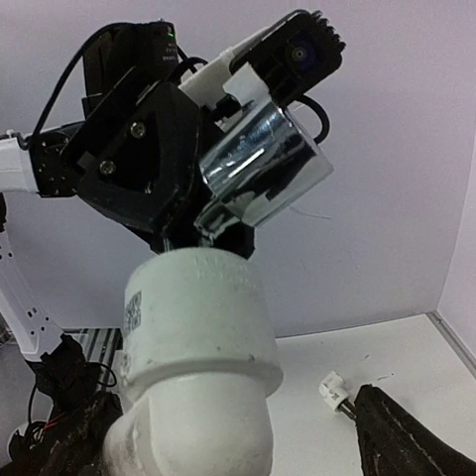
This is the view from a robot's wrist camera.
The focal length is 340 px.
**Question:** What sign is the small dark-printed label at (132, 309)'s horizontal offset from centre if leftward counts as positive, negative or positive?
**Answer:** positive

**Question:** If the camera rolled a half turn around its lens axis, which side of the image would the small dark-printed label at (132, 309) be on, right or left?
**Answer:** right

